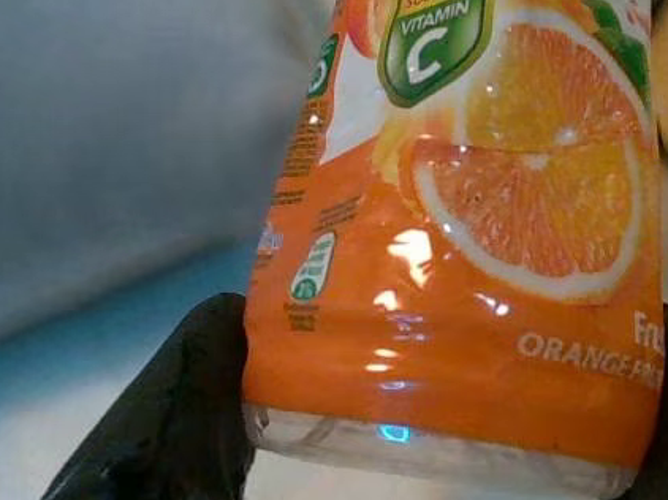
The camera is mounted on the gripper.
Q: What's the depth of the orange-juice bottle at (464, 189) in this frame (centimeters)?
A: 7.1cm.
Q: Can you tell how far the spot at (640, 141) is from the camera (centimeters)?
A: 7.7cm.
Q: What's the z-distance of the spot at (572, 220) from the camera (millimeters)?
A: 70mm.
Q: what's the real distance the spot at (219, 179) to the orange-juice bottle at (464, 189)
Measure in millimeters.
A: 103mm.
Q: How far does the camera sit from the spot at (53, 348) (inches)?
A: 9.5in.
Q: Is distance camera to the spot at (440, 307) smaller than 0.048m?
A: No.
